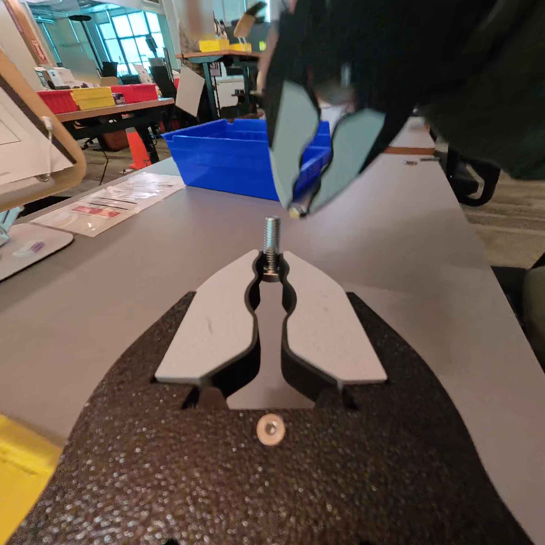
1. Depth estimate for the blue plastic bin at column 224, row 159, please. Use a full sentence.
The blue plastic bin at column 224, row 159 appears at a camera distance of 42.5 centimetres.
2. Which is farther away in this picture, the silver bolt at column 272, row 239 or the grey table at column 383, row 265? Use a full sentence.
Between the grey table at column 383, row 265 and the silver bolt at column 272, row 239, the one that lies farther from the camera is the grey table.
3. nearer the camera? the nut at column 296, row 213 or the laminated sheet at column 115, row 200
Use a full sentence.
Between the nut at column 296, row 213 and the laminated sheet at column 115, row 200, the one that comes first in depth is the nut.
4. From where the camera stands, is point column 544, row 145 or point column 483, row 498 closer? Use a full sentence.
Point column 544, row 145 and point column 483, row 498 differ in depth, and the closer of them is point column 483, row 498.
